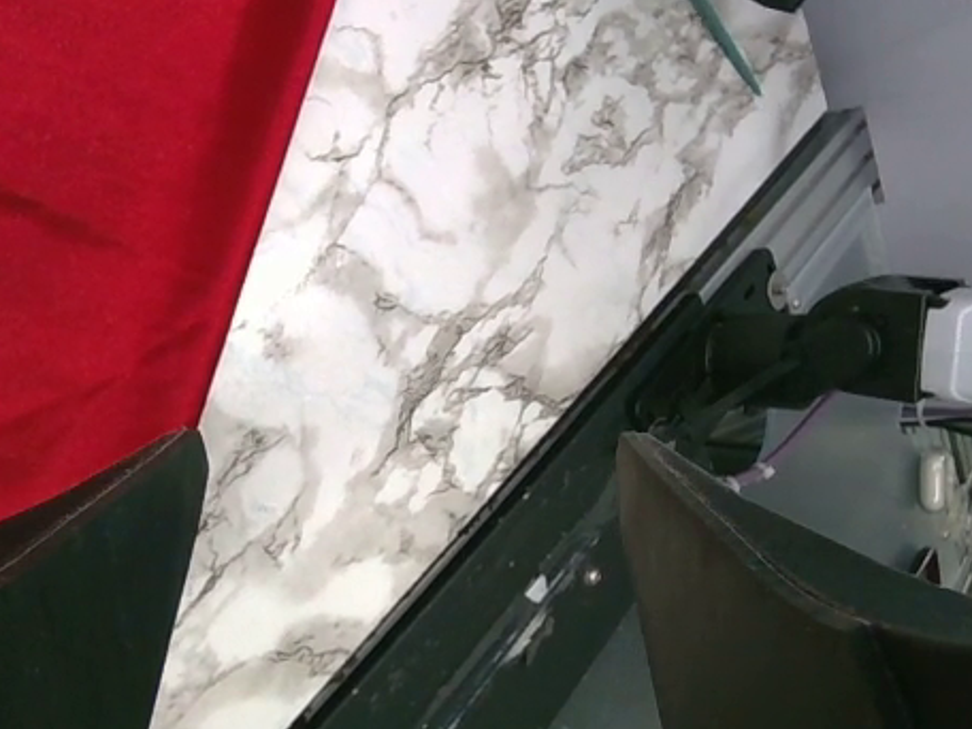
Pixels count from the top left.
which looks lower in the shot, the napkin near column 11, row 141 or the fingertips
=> the fingertips
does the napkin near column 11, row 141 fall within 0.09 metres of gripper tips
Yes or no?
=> no
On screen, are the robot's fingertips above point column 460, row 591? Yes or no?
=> yes
